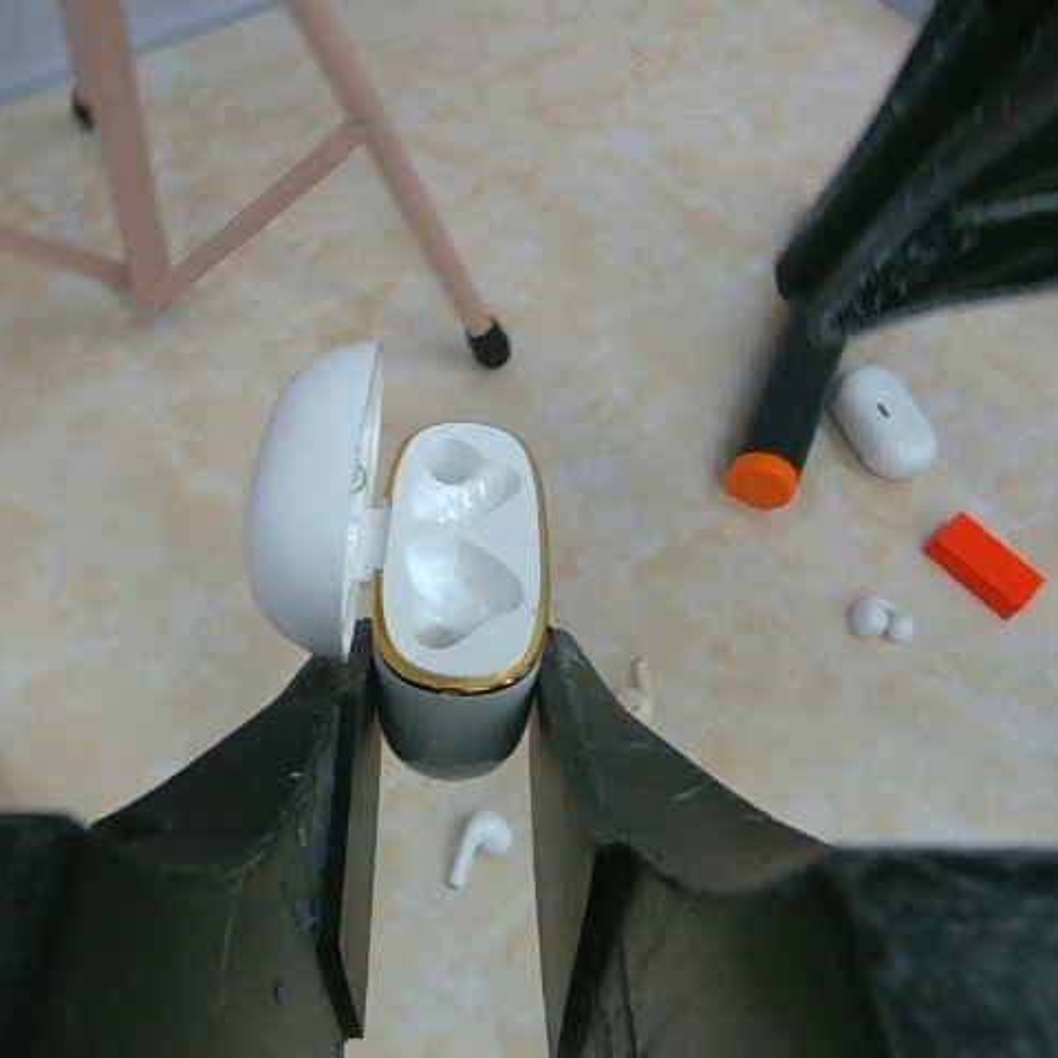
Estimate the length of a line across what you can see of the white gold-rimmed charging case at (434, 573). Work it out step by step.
Physical size ≈ 4.8 cm
Opposite edges: (275, 408), (535, 678)
Size in the image = √((535 - 275)² + (678 - 408)²) = 375 px
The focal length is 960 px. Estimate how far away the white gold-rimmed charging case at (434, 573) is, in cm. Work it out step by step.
Distance from the camera = focal length × physical size / size in the image = 960 × 4.8 / 375 = 12.3 cm
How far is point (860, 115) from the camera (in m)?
0.650
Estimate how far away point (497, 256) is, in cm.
53.8
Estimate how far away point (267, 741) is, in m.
0.096
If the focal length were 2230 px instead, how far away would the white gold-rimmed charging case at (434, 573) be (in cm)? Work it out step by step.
Distance from the camera = focal length × physical size / size in the image = 2230 × 4.8 / 375 = 28.5 cm
